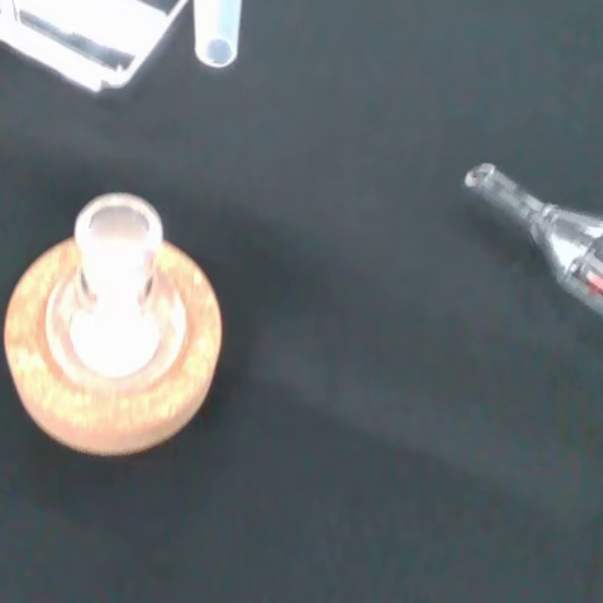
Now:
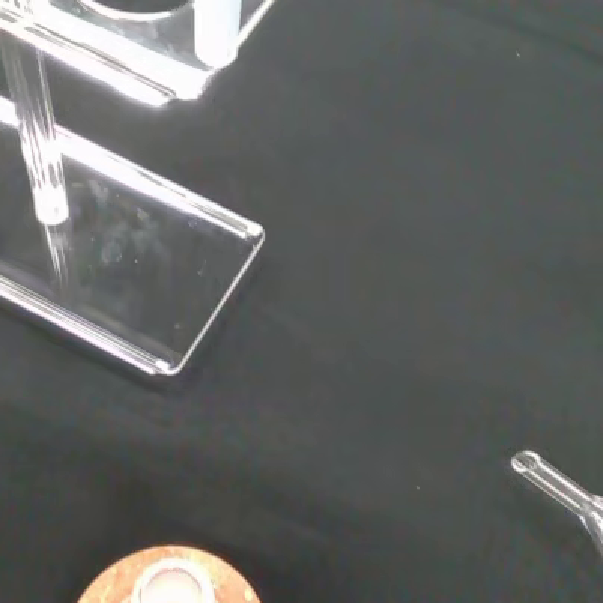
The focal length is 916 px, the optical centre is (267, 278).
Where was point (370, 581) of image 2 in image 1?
[320, 284]
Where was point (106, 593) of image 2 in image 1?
[50, 270]
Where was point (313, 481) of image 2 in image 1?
[264, 193]
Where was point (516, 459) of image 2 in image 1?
[470, 176]
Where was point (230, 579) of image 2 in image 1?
[179, 262]
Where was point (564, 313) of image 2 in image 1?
[525, 45]
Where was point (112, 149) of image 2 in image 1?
out of view
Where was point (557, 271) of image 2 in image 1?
[519, 4]
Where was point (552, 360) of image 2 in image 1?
[510, 88]
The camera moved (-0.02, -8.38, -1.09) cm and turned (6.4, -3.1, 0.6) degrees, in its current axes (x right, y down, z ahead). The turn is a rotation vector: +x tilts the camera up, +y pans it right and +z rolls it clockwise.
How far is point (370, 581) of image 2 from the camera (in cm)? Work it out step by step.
Same point in image 1: (320, 284)
Lens distortion: small
With the camera's turn undone = (320, 284) rotated by (-6.4, 3.1, -0.6) degrees = (371, 386)
Parallax in y = 386 − 581 = -195 px
Pixels from centre = 386 − 278 = 108 px
Depth = (focal length × move down − pixels from centre × move ahead) / parallax = (916 × (-8.38) − 108 × (-1.09)) / (-195) = (-7676.08 − (-117.72)) / (-195) = -7558.36 / (-195) = 38.8 cm
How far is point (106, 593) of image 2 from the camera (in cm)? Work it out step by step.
Same point in image 1: (50, 270)
Lens distortion: small
With the camera's turn undone = (50, 270) rotated by (-6.4, 3.1, -0.6) degrees = (101, 374)
Parallax in y = 374 − 593 = -219 px
Pixels from centre = 374 − 278 = 96 px
Depth = (focal length × move down − pixels from centre × move ahead) / parallax = (916 × (-8.38) − 96 × (-1.09)) / (-219) = (-7676.08 − (-104.64)) / (-219) = -7571.44 / (-219) = 34.6 cm
